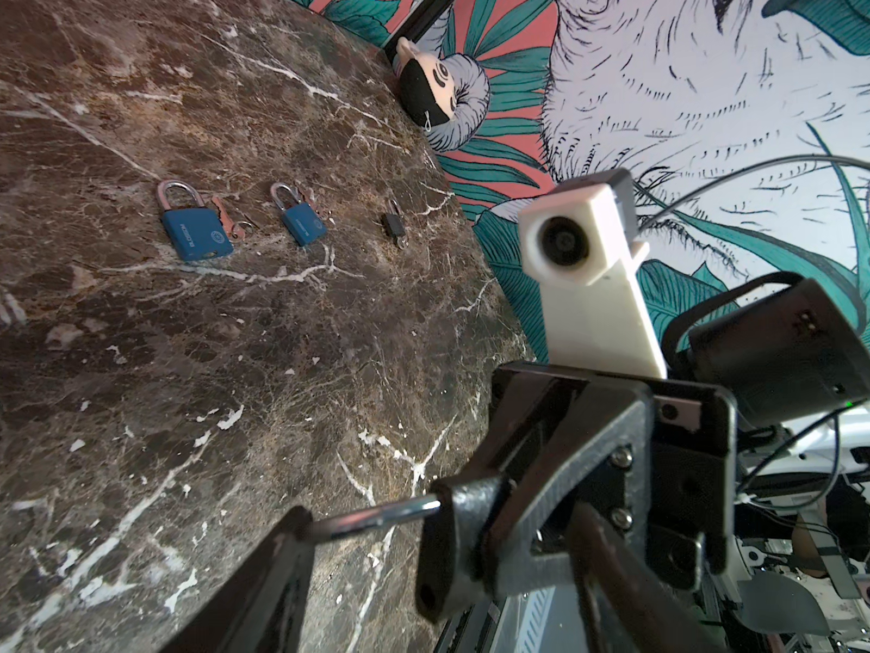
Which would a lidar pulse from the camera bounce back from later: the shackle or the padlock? the padlock
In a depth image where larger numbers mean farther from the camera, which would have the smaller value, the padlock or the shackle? the shackle
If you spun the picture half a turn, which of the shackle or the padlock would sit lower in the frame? the padlock
